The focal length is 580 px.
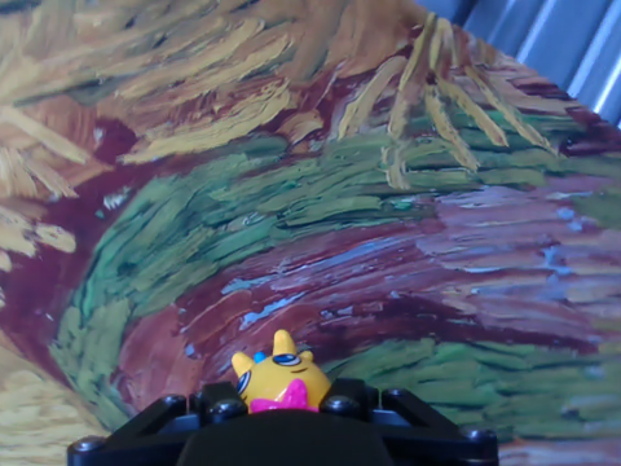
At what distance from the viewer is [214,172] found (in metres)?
0.34

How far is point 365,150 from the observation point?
0.35m

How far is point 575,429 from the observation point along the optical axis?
14.61 inches

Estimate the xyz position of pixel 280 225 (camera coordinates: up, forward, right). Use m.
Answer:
(0.004, 0.348, -0.018)

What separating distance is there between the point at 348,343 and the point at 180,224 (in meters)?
0.12

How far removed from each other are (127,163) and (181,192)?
0.115ft

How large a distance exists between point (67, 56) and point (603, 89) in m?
0.33

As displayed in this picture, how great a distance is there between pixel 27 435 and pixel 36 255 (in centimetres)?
10.3

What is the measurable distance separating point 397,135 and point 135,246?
0.557 ft

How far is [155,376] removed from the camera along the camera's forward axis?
341mm

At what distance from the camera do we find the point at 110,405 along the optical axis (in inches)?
13.34

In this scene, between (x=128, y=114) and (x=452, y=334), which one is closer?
(x=128, y=114)

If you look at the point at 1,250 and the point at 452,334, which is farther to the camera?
the point at 452,334

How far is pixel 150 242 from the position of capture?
339 mm

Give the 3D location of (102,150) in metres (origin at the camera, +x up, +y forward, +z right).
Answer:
(0.048, 0.336, -0.121)

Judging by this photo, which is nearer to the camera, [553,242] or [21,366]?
[21,366]

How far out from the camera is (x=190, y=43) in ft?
1.12

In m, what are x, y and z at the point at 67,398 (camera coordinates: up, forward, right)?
(-0.095, 0.336, -0.140)

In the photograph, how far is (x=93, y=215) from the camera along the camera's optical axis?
33.6 centimetres

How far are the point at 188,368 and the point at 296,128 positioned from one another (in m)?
0.16

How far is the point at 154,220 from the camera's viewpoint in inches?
13.38
